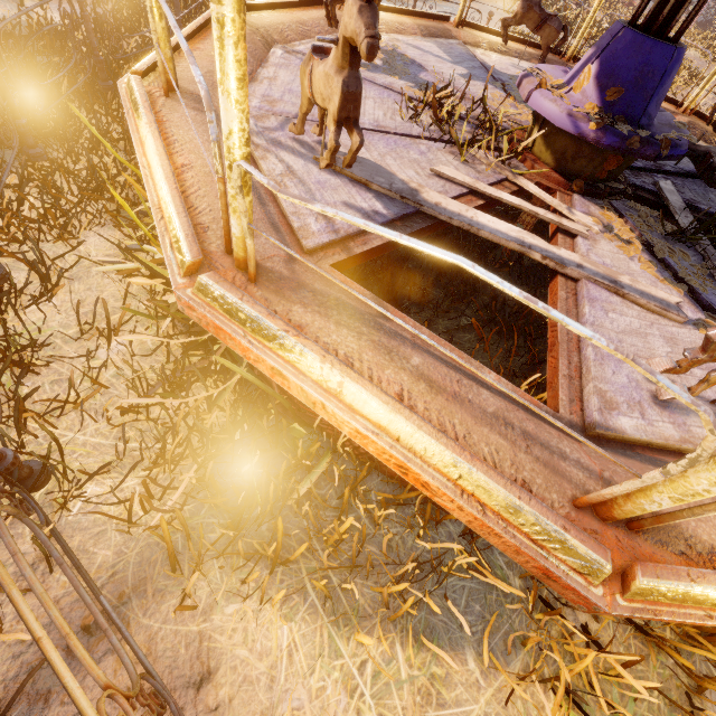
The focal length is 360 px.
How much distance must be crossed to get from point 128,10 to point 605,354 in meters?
10.3

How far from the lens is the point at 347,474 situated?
105 inches

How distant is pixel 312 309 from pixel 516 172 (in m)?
2.71

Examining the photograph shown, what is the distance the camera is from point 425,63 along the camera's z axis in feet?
15.0

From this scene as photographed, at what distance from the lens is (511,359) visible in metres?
3.27

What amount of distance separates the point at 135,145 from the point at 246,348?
1627 millimetres

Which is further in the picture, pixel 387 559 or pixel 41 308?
pixel 41 308

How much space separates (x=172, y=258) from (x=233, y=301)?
45cm

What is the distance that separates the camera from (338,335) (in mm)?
1662

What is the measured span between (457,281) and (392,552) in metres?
3.04

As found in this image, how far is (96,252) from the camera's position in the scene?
3.93m

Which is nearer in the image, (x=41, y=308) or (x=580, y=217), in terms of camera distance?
(x=580, y=217)

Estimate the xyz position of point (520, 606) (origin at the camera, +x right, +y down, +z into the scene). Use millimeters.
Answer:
(924, 1412, 2031)

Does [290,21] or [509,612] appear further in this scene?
[290,21]

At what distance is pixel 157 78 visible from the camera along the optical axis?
2.70 meters

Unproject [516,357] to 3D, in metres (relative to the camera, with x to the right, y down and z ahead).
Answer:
(1.54, -0.01, 3.47)

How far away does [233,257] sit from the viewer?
5.92ft

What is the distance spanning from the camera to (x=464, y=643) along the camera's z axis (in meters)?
2.00

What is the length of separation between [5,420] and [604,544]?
3.72 metres

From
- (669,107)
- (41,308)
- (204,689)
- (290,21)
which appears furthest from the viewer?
(669,107)

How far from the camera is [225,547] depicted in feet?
7.26

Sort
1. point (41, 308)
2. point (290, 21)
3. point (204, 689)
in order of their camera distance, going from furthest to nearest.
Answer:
point (290, 21) → point (41, 308) → point (204, 689)

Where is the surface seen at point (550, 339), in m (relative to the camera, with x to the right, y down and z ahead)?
(1.21, -0.12, 2.25)
